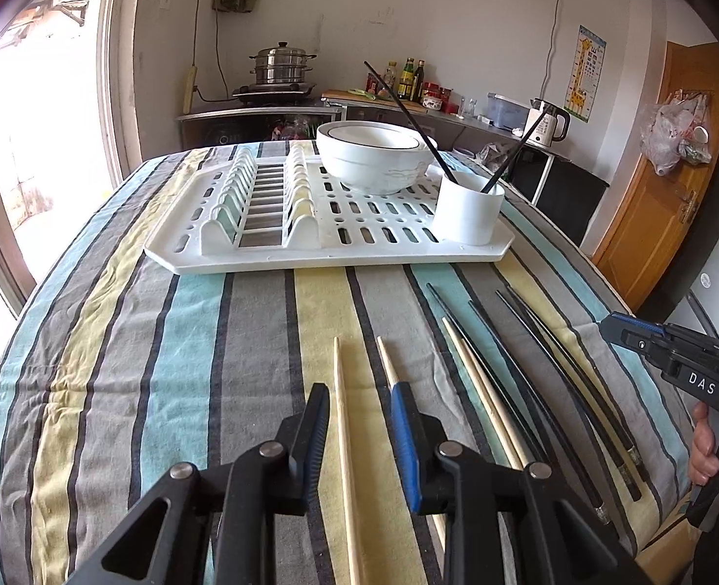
(1) Tell me if pixel column 157, row 359 is beyond 10 centimetres from the camera. Return a boolean.
Solution: true
(2) I'm wondering how far pixel column 157, row 359 is from the bottles at column 407, row 78.
Solution: Somewhere around 164.8 centimetres.
(3) Calculate the distance from the pale wooden chopsticks at column 346, row 467 to pixel column 343, row 214.
Solution: Looks like 25.5 centimetres.
(4) Quick one: depth of the bottles at column 407, row 78?
Solution: The camera is 126.7 centimetres from the bottles at column 407, row 78.
